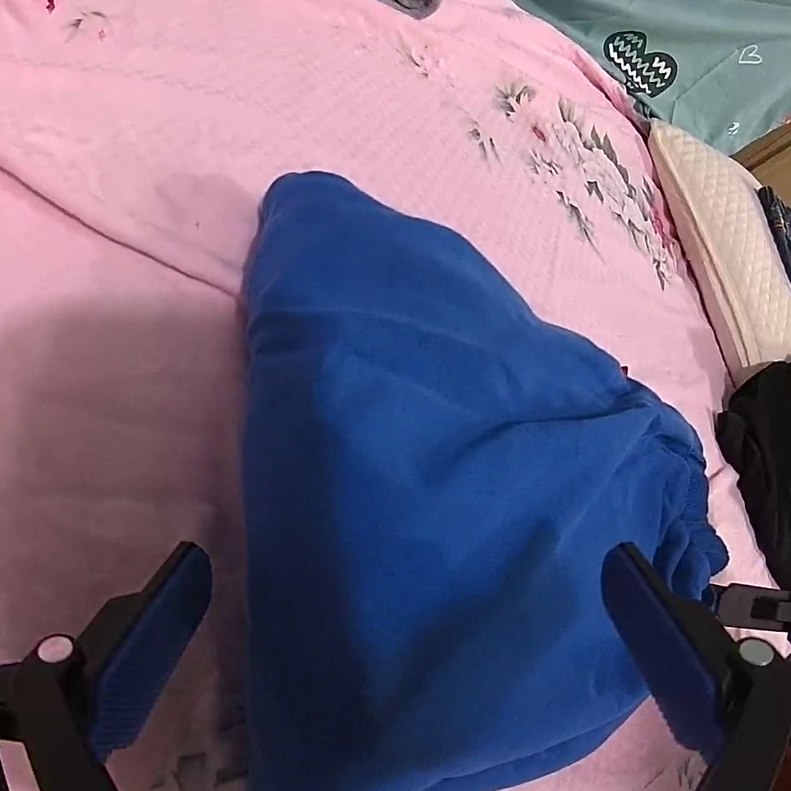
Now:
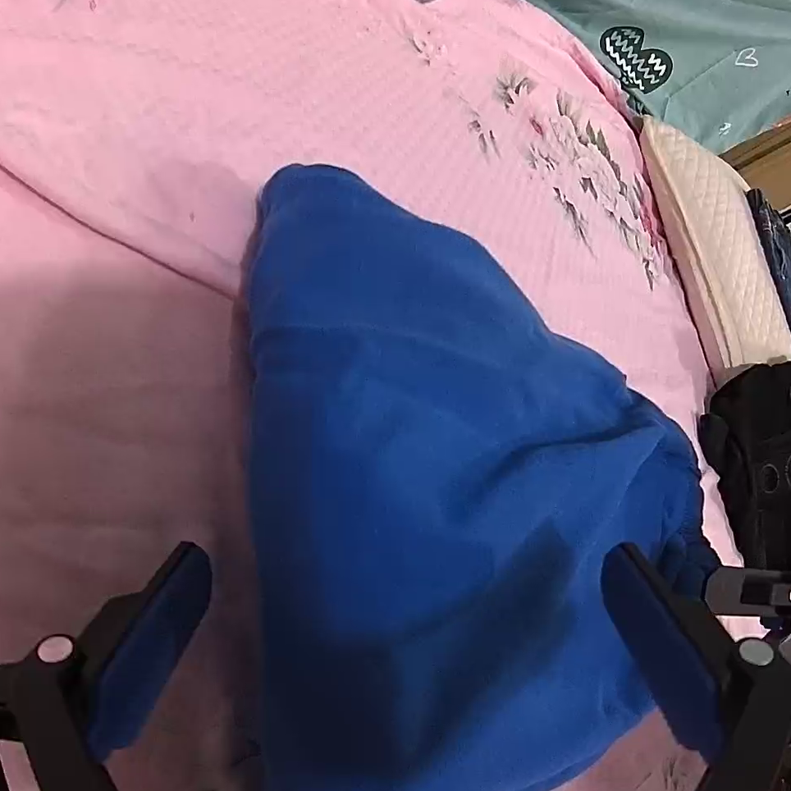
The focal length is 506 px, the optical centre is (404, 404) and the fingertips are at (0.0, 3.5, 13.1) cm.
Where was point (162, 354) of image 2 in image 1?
[170, 346]
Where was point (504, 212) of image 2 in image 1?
[505, 214]
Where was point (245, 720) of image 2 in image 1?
[236, 686]
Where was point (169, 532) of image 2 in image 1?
[173, 506]
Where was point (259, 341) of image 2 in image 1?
[253, 331]
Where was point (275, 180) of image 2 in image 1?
[273, 187]
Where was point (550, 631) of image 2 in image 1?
[538, 605]
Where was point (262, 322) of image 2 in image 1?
[255, 314]
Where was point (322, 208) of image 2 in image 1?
[314, 209]
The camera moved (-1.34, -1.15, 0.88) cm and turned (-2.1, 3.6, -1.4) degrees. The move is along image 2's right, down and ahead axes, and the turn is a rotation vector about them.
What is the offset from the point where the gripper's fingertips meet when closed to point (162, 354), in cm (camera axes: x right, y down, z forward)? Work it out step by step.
Same point in image 1: (170, 346)
Lens distortion: too large to triangulate
Depth by eye ≈ 13.4 cm
Right of the camera ≈ -7.0 cm
Down from the camera ≈ -1.4 cm
From the fingertips = (right, down, depth) − fingertips = (-7.0, -1.4, 13.4) − (0.0, 3.5, 13.1) = (-7.0, -4.9, 0.3) cm
Would the fingertips close on that exact spot? no
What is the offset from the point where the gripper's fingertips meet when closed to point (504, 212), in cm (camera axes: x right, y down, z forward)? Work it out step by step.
Same point in image 1: (505, 214)
Lens distortion: small
Corrected for the turn = (505, 214) rotated by (2.1, -3.6, 1.4) degrees = (478, 197)
Shift in x = 478 − 504 = -26 px
Pixels from centre = 478 − 404 = 74 px
Depth = (focal length × move right − pixels from centre × move ahead) ÷ shift = (506 × (-1.34) − 74 × 0.88) ÷ (-26) = (-678.04 − 65.12) ÷ (-26) = -743.16 ÷ (-26) = 28.6 cm
Right of the camera ≈ 6.1 cm
Down from the camera ≈ -11.6 cm
From the fingertips = (right, down, depth) − fingertips = (6.1, -11.6, 28.6) − (0.0, 3.5, 13.1) = (6.1, -15.1, 15.5) cm
Would the fingertips close on that exact spot? no
